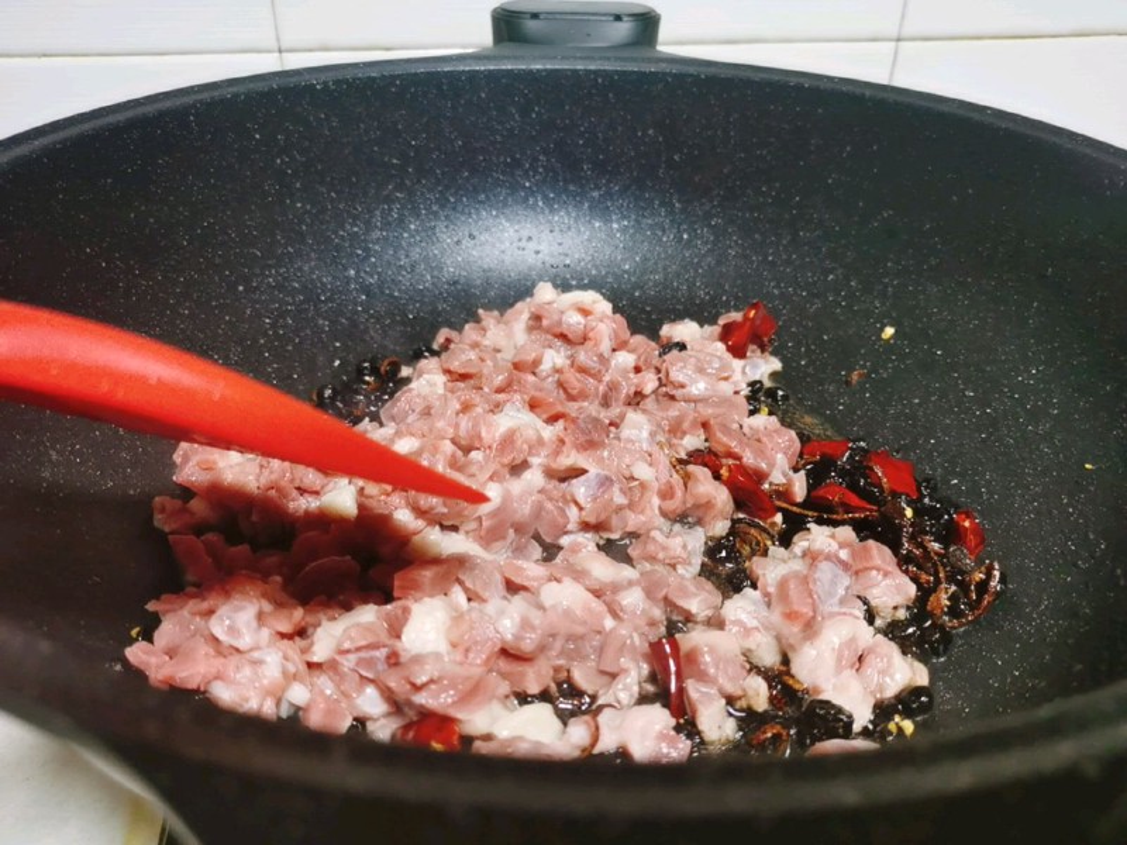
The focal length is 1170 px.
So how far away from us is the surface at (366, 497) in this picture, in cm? Roughly 27.3 cm
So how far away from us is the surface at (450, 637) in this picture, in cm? Roughly 24.4 cm
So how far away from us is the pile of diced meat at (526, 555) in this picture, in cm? Roughly 27.6 cm
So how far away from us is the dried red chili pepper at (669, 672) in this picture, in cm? Roughly 24.4 cm
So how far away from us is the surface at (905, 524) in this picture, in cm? Roughly 27.6 cm
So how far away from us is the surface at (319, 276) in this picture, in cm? Roughly 32.1 cm
